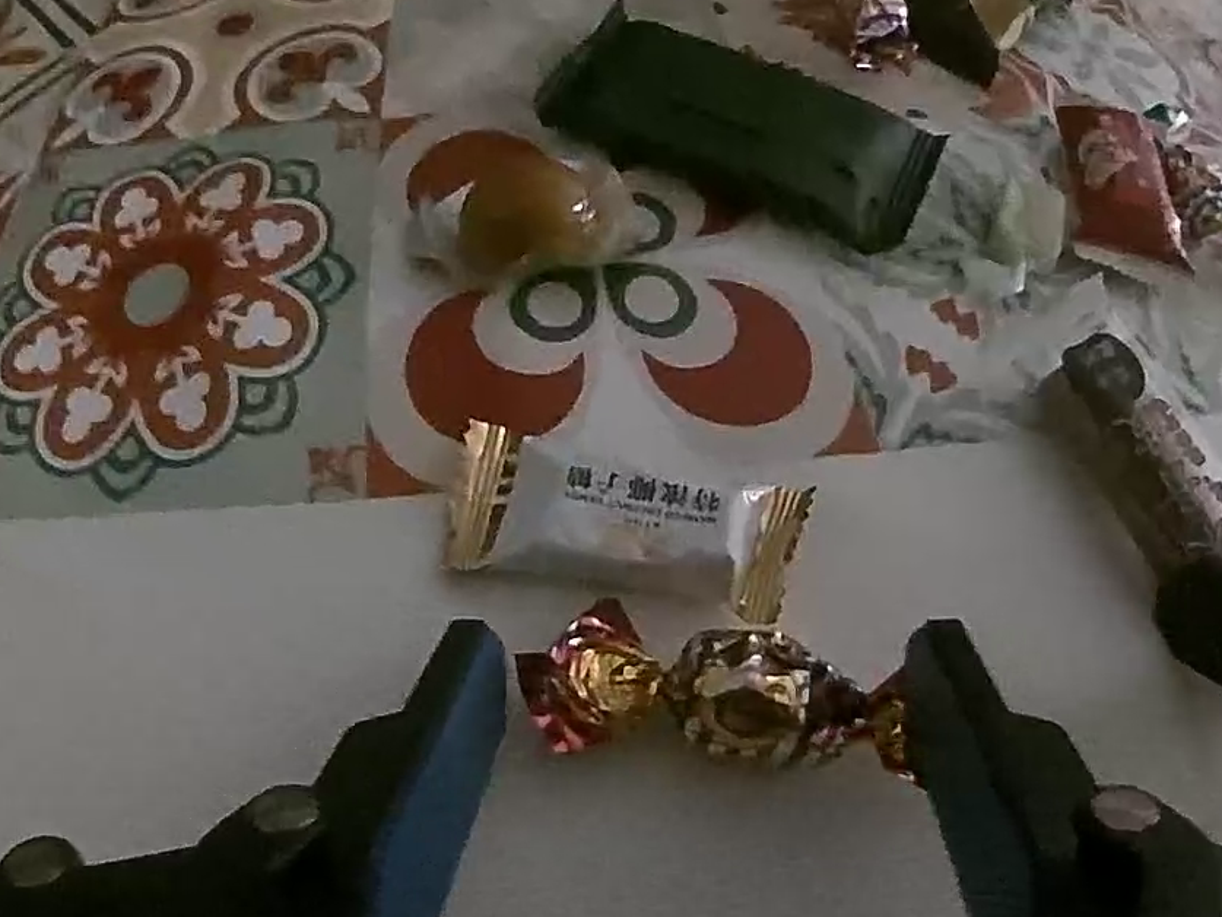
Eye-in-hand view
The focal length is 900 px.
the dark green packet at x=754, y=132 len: 87 millimetres.
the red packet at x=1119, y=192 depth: 198 millimetres.
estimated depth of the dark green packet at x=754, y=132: 192 millimetres.
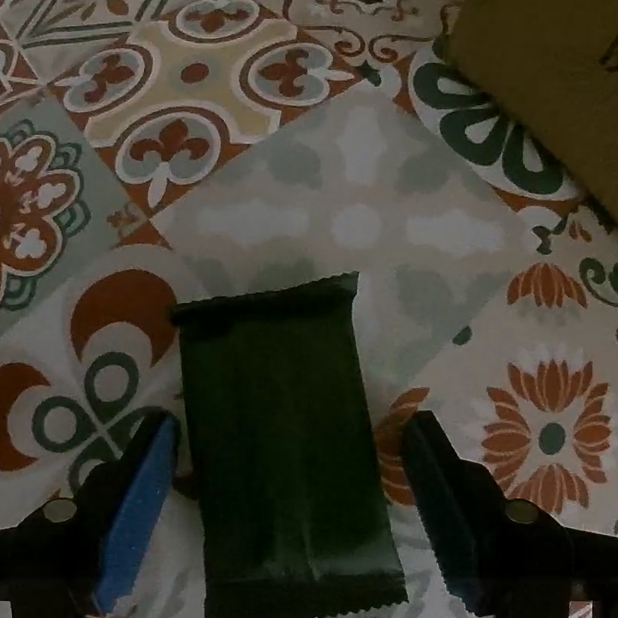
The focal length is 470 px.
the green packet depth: 107 millimetres.
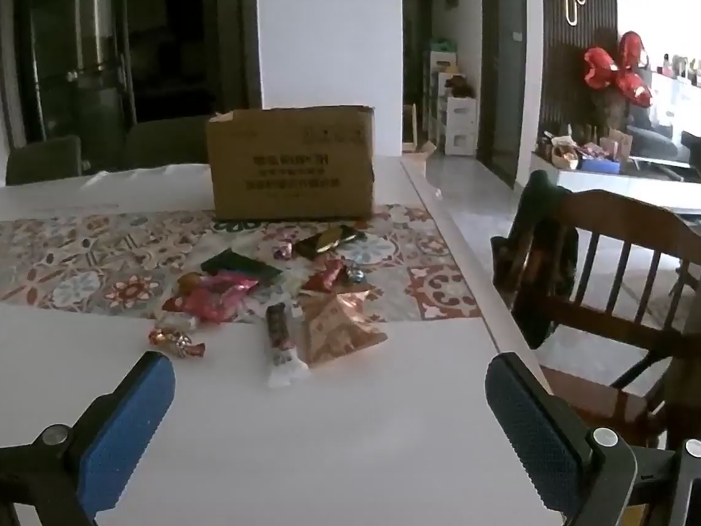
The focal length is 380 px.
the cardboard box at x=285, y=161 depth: 508 millimetres.
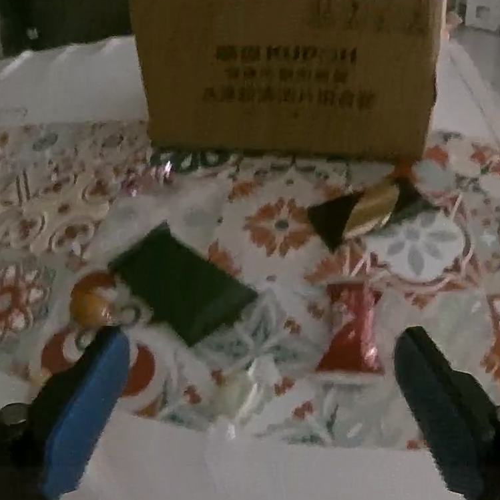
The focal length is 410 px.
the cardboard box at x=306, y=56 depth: 275 millimetres.
